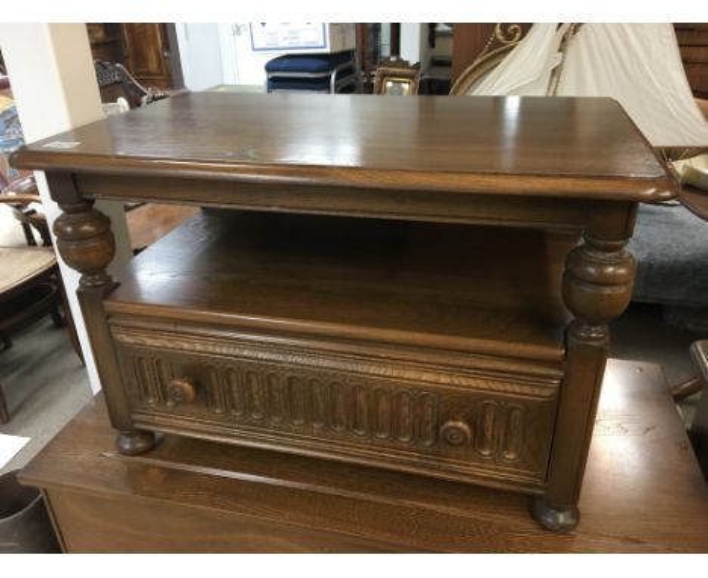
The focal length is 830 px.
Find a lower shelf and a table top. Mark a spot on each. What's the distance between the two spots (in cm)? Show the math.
Lower shelf: at (351, 339), depth ≈ 108.8 cm
Table top: at (375, 142), depth ≈ 105.6 cm
Gap in the image plane ≈ 25.5 cm
Depth gap = 108.8 - 105.6 = 3.2 cm
Straight-line distance = √(gap in the image plane² + depth gap²) = √(25.5² + 3.2²) = 25.7 cm
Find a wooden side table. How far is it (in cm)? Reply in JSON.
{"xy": [363, 279], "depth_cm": 119.8}
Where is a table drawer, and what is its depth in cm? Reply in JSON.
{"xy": [339, 406], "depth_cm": 113.9}
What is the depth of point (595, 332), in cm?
99.5
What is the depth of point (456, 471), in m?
1.130
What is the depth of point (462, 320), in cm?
108.7
